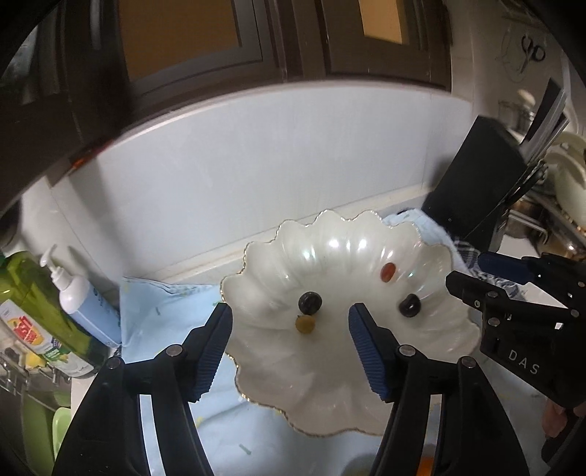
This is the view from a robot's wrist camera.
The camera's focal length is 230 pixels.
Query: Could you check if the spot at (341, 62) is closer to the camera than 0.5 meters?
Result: yes
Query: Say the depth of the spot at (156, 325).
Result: 0.274 meters
